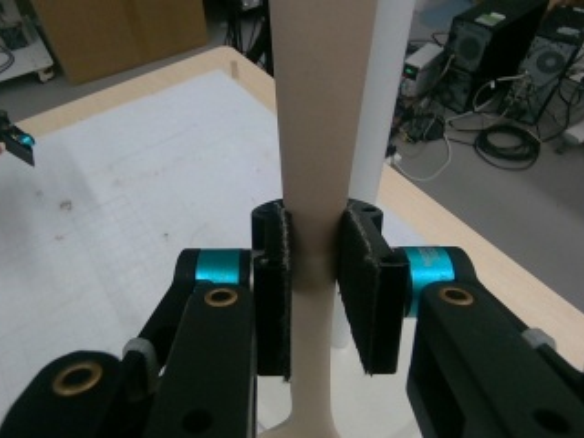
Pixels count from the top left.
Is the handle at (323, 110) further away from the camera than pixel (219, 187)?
no

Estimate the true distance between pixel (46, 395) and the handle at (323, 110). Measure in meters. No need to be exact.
Just about 0.07 m.

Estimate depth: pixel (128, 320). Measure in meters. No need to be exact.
It's about 0.41 m away.

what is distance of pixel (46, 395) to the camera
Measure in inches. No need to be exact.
I'd estimate 2 in.

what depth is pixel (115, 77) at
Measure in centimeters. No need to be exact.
Its depth is about 187 cm.

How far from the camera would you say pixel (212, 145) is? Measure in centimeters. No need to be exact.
Around 59 cm.

